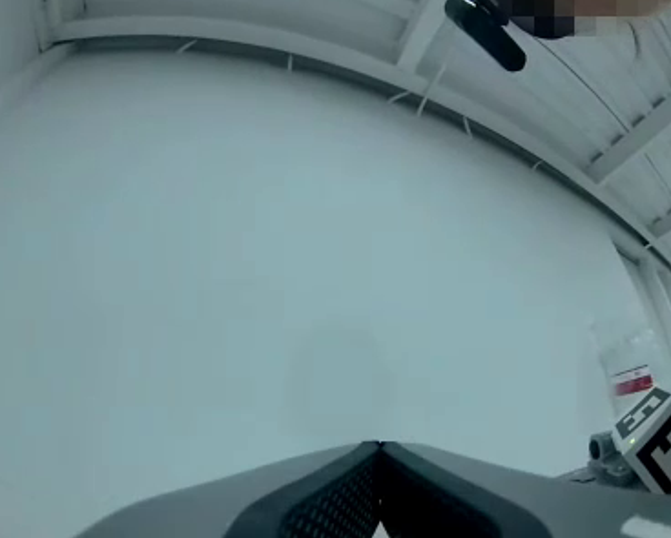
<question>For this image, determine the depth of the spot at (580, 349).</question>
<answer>Roughly 84.8 centimeters</answer>
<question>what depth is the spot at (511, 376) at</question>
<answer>Roughly 68.2 centimeters</answer>
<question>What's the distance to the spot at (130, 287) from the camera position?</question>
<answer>Roughly 54.9 centimeters</answer>
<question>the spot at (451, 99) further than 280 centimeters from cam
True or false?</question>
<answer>False</answer>
